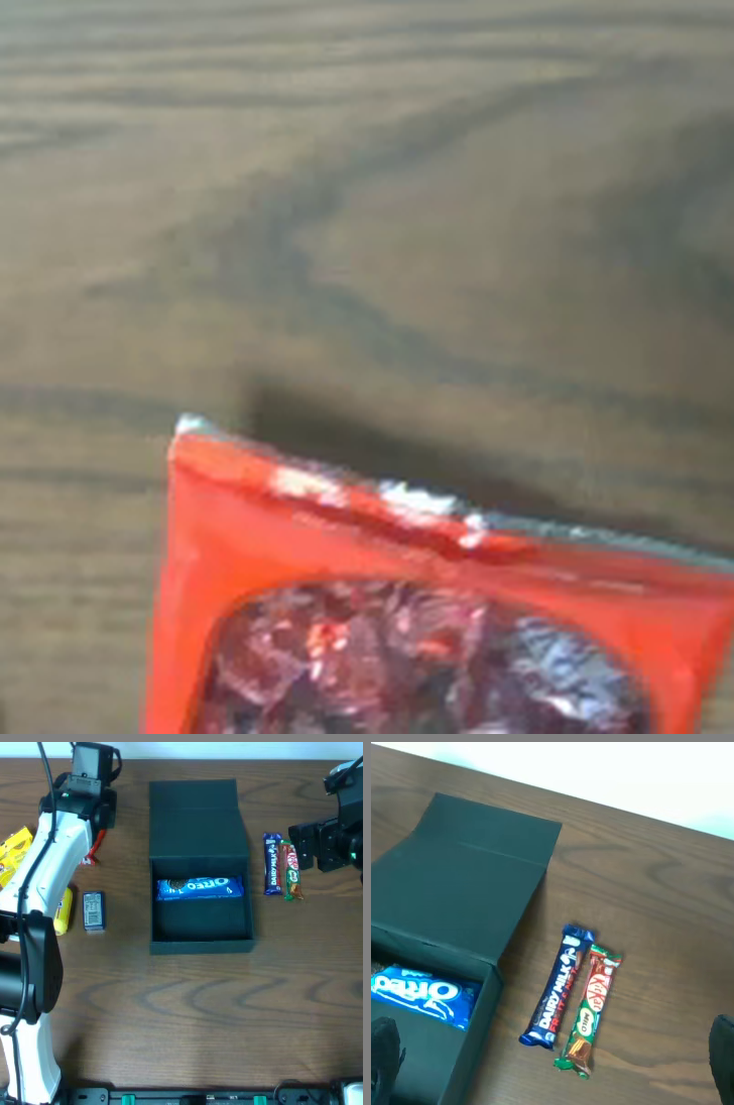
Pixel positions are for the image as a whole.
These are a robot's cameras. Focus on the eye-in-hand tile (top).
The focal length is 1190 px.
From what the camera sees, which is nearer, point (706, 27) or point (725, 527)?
point (725, 527)

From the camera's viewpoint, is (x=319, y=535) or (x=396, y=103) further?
(x=396, y=103)

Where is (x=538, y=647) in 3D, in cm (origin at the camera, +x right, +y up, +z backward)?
(2.9, -4.8, -19.9)

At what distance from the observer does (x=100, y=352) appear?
10.89 inches

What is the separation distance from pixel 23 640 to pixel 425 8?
17.0cm

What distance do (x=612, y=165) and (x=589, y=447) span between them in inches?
2.42

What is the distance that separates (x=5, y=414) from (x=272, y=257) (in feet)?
0.24

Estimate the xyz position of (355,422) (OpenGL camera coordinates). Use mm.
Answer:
(-2, -12, -253)

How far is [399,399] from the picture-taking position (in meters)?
0.25

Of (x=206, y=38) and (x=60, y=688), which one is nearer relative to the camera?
(x=60, y=688)

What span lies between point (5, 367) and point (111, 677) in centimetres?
8.0

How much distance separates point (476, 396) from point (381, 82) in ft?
0.26

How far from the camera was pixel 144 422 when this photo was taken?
267 millimetres

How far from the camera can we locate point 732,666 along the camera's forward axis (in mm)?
217

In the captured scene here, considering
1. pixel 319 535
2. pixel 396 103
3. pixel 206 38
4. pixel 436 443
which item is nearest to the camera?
pixel 319 535

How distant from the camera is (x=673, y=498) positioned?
9.06 inches

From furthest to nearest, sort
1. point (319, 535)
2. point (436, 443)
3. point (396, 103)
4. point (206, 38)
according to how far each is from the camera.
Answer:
point (206, 38) > point (396, 103) > point (436, 443) > point (319, 535)

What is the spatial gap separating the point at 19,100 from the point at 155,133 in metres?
0.04

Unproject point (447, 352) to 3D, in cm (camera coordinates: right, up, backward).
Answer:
(1.7, 0.3, -25.3)

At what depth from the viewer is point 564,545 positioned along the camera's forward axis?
0.22 meters

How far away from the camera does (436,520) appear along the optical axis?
21.8 centimetres

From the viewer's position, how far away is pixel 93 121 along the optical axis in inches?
11.73

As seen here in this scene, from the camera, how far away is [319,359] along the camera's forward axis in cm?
26.0
